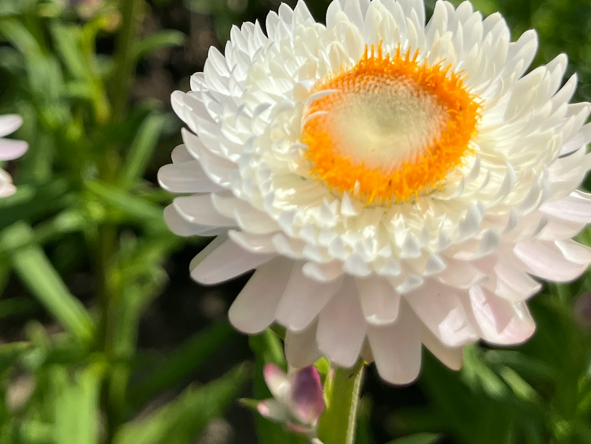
[INFO] estimated depth of the hairy orange disc florets: 13.1 centimeters
[INFO] pixel [348, 132] range from camera: 12.9 centimeters
[INFO] pixel [408, 74] depth value: 13.5 centimeters
[INFO] deeper object, pixel [308, 297] vs pixel [368, 8]: Pixel [368, 8]
[INFO] measured depth of the white flower with orange center near [383, 179]: 12.7 centimeters
[INFO] true distance the white flower with orange center near [383, 179] to the hairy orange disc florets near [388, 125]: 0.7 centimeters
